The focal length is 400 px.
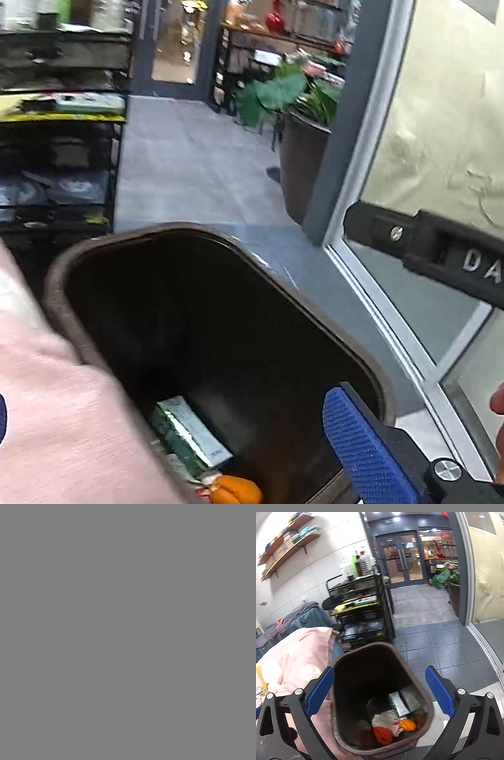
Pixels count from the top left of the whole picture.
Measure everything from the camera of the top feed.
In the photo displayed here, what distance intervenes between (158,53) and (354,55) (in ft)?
10.265

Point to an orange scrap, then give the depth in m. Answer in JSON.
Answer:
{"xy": [235, 493], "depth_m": 0.438}

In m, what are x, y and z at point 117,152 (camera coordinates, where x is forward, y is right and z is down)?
(0.800, -0.280, -0.217)

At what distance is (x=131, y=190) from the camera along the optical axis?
84.40 inches

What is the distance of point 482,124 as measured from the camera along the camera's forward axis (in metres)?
1.690

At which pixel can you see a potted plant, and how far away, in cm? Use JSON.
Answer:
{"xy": [294, 101], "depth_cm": 211.0}

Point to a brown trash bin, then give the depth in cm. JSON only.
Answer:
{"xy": [183, 230], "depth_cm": 41.7}

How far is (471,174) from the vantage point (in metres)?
1.843

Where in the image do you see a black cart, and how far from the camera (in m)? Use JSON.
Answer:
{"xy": [42, 120], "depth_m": 0.587}

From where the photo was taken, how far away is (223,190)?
2.404 metres

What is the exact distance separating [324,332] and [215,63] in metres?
4.279

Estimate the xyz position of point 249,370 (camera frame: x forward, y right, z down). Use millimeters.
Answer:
(437, -1, 132)

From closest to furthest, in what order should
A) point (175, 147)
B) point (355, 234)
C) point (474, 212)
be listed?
point (355, 234) < point (474, 212) < point (175, 147)

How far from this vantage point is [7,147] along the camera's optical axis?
711mm

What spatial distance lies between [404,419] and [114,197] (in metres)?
1.037

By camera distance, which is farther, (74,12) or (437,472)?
(74,12)

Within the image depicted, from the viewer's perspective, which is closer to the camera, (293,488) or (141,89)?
(293,488)

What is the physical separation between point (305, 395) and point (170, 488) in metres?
0.232

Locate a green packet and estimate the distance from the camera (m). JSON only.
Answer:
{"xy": [187, 431], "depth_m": 0.491}

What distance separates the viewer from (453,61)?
1421 millimetres

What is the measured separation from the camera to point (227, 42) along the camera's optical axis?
3.783 m

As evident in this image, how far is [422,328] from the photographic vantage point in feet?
4.494
